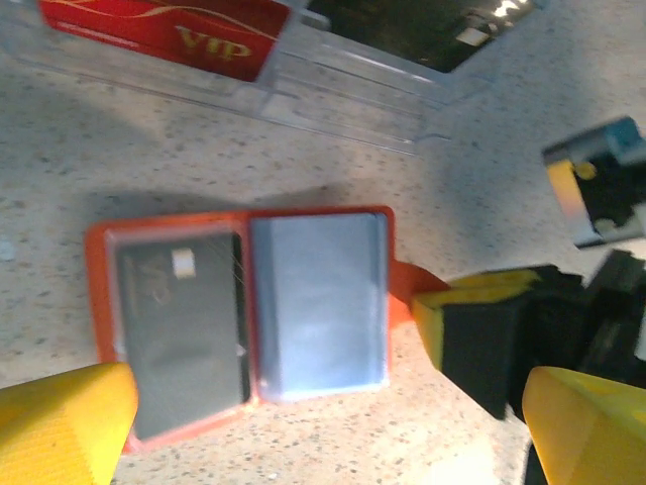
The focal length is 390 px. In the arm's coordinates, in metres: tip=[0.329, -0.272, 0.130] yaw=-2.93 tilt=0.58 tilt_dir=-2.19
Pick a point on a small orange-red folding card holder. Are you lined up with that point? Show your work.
Small orange-red folding card holder: pixel (242, 313)
Going straight down, the gripper lands at: (234, 295)
Error right in the picture: about 0.004 m
Error up in the picture: about -0.010 m
Picture right, in the arm's axes = (cos(yaw), sin(yaw)) = (cos(-2.93), sin(-2.93)) = (-0.978, -0.210)
Picture up, in the arm's axes = (-sin(yaw), cos(yaw)) = (0.210, -0.978)
Move = error right * picture right + error up * picture up = 0.004 * (-0.978, -0.210) + (-0.010) * (0.210, -0.978) = (-0.006, 0.009) m
Target = tip + move = (0.329, -0.272) + (-0.006, 0.009) = (0.323, -0.263) m
Length of the move = sqrt((-0.006)^2 + 0.009^2) = 0.011 m
Lined up (within 0.02 m)? 0.011 < 0.02, so yes
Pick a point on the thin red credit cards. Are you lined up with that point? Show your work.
Thin red credit cards: pixel (172, 25)
Going straight down, the gripper lands at: (234, 295)
Error right in the picture: about -0.026 m
Error up in the picture: about 0.113 m
Picture right, in the arm's axes = (cos(yaw), sin(yaw)) = (cos(-2.93), sin(-2.93)) = (-0.978, -0.210)
Picture up, in the arm's axes = (-sin(yaw), cos(yaw)) = (0.210, -0.978)
Move = error right * picture right + error up * picture up = -0.026 * (-0.978, -0.210) + 0.113 * (0.210, -0.978) = (0.049, -0.105) m
Target = tip + move = (0.329, -0.272) + (0.049, -0.105) = (0.378, -0.377) m
Length of the move = sqrt(0.049^2 + (-0.105)^2) = 0.116 m
Lined up (within 0.02 m)? 0.116 >= 0.02, so no
